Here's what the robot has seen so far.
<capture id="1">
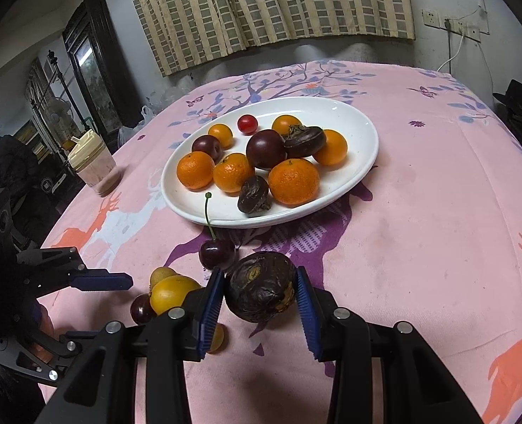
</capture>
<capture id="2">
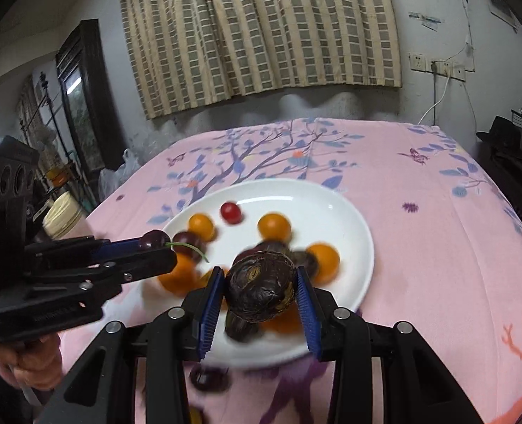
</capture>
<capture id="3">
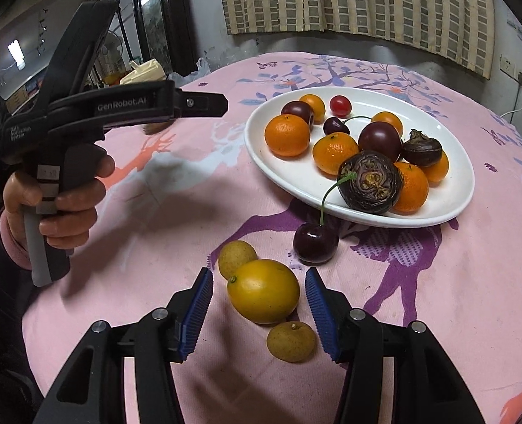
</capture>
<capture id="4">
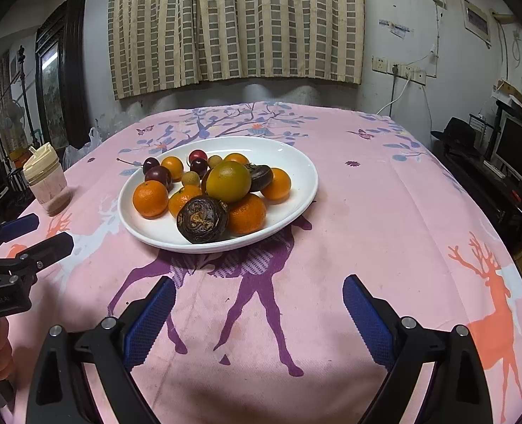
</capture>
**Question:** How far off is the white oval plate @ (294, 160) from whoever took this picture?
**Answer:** Around 0.306 m

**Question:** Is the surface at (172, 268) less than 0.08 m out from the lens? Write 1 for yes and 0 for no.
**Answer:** 0

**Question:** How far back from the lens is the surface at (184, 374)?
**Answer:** Around 0.114 m

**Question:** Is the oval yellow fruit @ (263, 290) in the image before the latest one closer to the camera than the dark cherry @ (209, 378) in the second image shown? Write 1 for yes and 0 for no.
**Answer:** 1

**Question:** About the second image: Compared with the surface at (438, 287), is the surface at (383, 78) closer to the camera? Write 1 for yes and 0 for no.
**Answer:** 0

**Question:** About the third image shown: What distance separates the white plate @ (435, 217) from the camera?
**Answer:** Around 0.112 m

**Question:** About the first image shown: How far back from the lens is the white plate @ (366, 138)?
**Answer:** Around 0.206 m

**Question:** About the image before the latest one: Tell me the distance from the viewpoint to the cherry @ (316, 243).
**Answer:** Around 0.133 m

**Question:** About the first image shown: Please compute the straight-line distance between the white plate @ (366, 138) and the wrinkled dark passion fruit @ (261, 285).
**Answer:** Around 0.193 m

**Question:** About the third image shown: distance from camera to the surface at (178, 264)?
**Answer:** Around 0.157 m

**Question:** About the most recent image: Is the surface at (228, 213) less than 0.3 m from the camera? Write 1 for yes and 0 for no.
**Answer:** 1

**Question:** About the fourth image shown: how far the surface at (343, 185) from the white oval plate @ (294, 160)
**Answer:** Around 0.078 m

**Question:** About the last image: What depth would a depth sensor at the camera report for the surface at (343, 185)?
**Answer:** Around 0.290 m

